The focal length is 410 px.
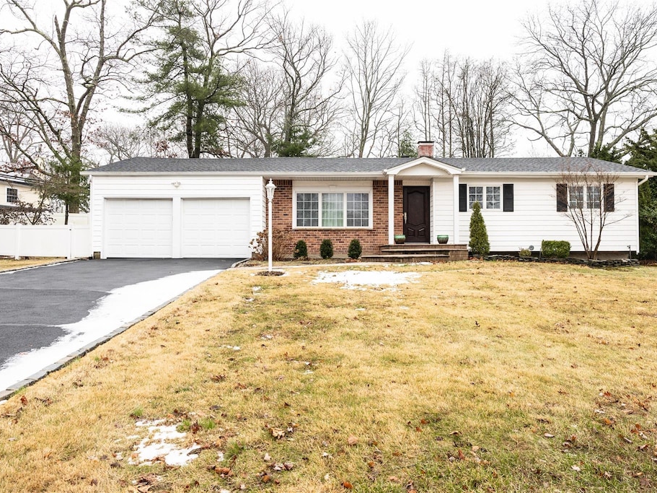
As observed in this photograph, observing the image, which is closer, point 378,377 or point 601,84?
point 378,377

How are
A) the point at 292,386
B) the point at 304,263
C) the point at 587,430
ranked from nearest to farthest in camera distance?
the point at 587,430 < the point at 292,386 < the point at 304,263

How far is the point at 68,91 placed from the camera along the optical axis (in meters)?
21.0

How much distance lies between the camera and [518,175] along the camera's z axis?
45.0 ft

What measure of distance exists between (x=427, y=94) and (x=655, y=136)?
13.1m

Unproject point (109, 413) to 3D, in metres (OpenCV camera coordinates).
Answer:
(-1.57, 1.20, 2.97)

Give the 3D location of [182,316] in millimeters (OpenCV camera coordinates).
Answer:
(-2024, 970, 5731)

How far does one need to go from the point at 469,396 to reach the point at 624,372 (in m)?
1.72

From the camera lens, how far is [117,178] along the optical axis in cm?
1402

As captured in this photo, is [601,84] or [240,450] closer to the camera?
[240,450]

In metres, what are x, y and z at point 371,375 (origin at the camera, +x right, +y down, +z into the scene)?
(0.38, 1.15, 3.67)

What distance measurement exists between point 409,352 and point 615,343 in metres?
2.48

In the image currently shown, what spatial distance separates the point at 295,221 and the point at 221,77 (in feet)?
38.4

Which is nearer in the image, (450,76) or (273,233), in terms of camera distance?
(273,233)

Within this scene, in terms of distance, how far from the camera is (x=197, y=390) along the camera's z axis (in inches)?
134

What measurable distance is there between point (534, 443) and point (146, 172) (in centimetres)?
1402

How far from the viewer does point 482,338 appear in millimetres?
4805

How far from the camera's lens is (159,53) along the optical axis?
22.0 meters

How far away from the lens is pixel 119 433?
8.90ft

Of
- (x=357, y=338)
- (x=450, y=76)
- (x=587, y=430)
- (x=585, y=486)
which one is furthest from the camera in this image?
(x=450, y=76)

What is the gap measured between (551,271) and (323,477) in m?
9.64

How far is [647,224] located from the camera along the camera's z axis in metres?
13.5

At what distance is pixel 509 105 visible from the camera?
84.5ft
